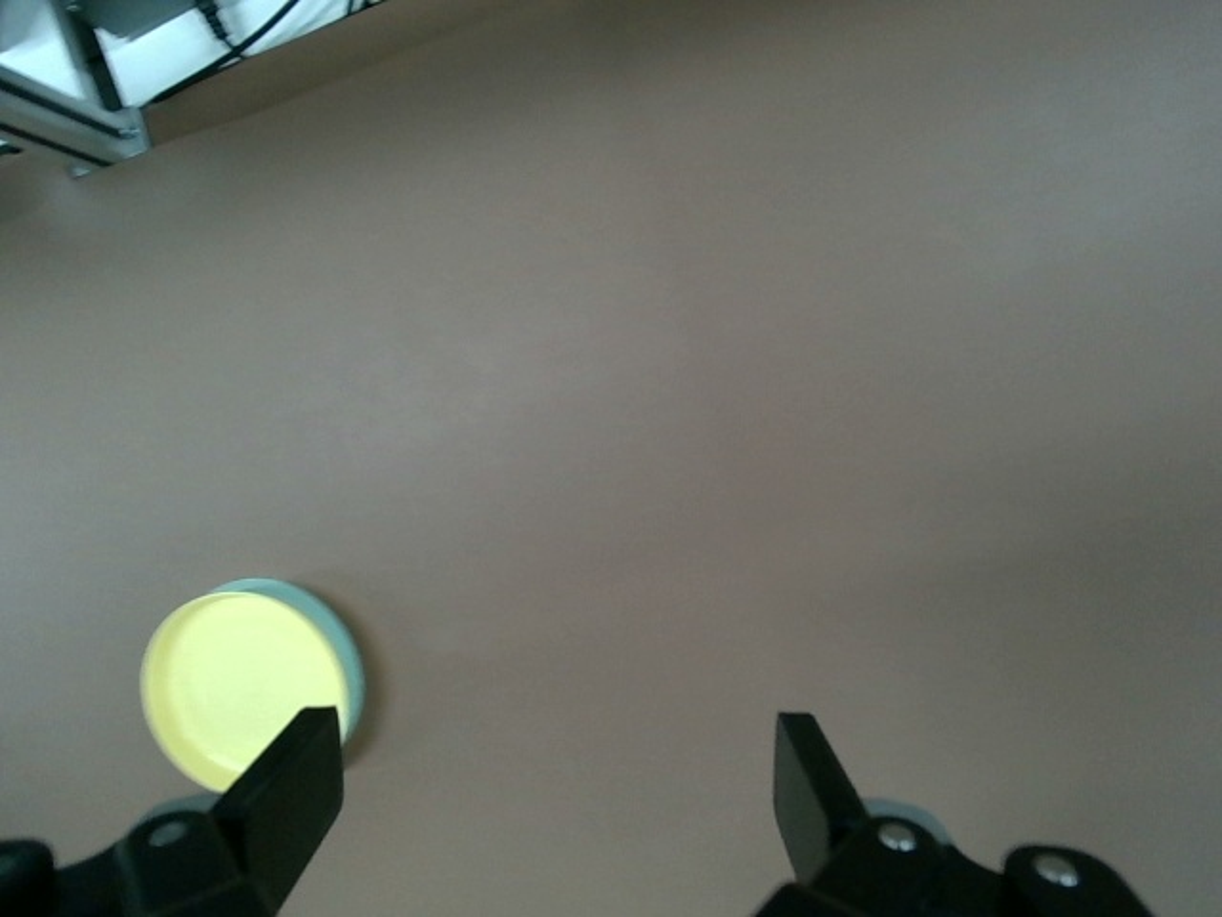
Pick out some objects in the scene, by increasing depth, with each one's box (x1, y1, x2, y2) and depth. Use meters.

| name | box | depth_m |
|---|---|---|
| metal aluminum frame | [0, 67, 151, 174] | 0.589 |
| light blue cup | [212, 577, 367, 743] | 0.643 |
| yellow round lid | [141, 592, 349, 791] | 0.646 |

